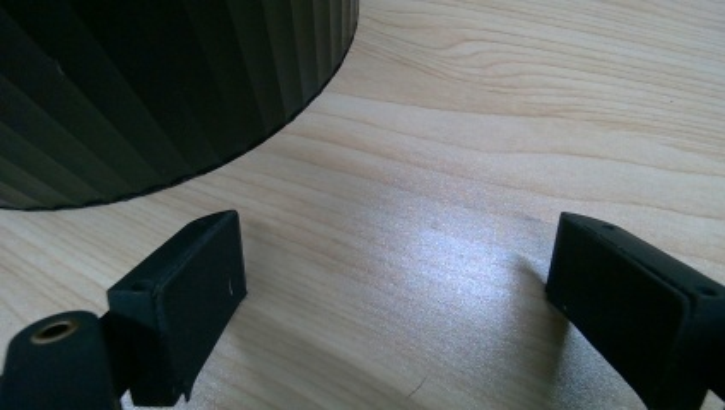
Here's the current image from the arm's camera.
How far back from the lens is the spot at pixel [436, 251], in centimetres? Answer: The spot at pixel [436, 251] sits about 10.5 cm away.
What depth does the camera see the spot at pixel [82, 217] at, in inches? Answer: About 4.3 in from the camera.
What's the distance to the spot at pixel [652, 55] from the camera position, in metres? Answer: Around 0.143 m.
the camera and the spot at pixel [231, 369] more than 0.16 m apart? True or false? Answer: False
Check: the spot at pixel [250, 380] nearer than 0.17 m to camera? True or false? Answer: True
